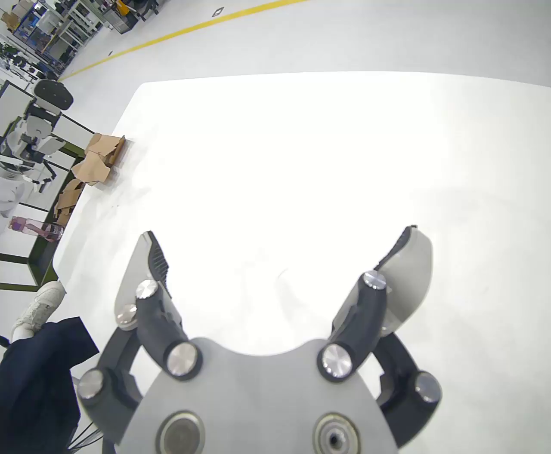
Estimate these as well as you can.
Could you tell me how far apart the carton at x=103, y=149 and the surface at x=116, y=78 really are in centimetres? Answer in a sentence. Answer: The direct distance between the carton at x=103, y=149 and the surface at x=116, y=78 works out to 289.6 cm.
Under 29 cm from the camera, the carton at x=103, y=149? Answer: Nope.
Which is the more distant of the surface at x=116, y=78 and the surface at x=279, y=348? Answer in a sentence. Answer: Depth comparison of the surface at x=116, y=78 and the surface at x=279, y=348: the farther is the surface at x=116, y=78.
How far off is the surface at x=462, y=109 from the surface at x=130, y=44 in centimetres? Answer in a sentence. Answer: The real-world distance between the surface at x=130, y=44 and the surface at x=462, y=109 is approximately 405.2 cm.
farther from camera: the surface at x=206, y=179 than the surface at x=366, y=307? Answer: Yep.
depth of the surface at x=130, y=44
(in centimetres) Answer in a sentence. Answer: From the viewpoint of this photo, the surface at x=130, y=44 is 270.4 cm away.
